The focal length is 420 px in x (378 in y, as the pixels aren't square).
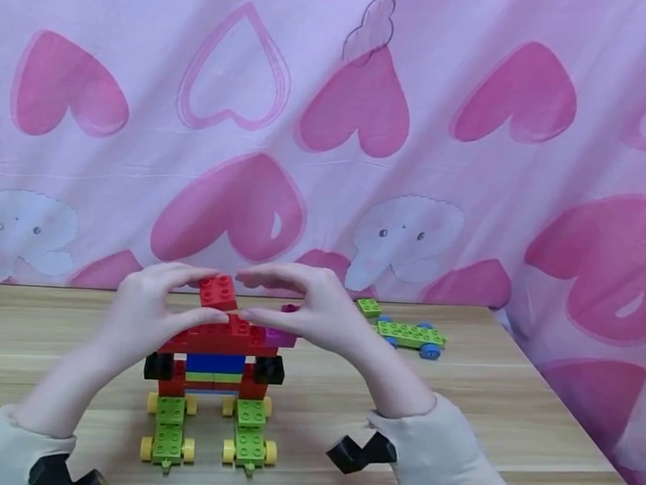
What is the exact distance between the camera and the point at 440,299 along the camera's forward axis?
2.705 ft

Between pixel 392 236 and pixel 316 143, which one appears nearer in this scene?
pixel 316 143

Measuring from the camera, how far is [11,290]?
2.011 feet

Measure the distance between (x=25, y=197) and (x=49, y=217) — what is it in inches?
1.78

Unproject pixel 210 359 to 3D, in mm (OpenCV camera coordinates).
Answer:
(-118, 139, 428)

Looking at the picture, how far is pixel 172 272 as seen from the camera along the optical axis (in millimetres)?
341

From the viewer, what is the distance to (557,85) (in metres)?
0.636

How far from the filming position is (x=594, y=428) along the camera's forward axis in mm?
692

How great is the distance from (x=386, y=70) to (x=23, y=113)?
0.473 meters

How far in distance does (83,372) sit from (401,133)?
52.5 centimetres

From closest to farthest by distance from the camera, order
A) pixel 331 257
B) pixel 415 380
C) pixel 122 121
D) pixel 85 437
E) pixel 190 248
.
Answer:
pixel 415 380 < pixel 85 437 < pixel 122 121 < pixel 190 248 < pixel 331 257

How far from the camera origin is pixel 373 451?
36.7cm

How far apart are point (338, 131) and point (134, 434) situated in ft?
1.694

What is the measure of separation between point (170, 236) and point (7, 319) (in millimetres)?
271

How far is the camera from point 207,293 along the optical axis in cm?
36.1

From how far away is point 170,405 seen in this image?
0.448 metres

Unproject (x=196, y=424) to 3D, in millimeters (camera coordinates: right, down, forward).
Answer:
(-157, 255, 499)

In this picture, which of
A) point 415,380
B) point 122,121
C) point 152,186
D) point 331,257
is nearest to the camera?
point 415,380

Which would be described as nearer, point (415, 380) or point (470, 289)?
point (415, 380)

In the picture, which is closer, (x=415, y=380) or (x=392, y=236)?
(x=415, y=380)

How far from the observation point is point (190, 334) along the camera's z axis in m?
0.402

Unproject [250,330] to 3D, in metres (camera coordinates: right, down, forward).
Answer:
(-0.072, 0.100, 0.416)

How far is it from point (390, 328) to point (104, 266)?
0.480m
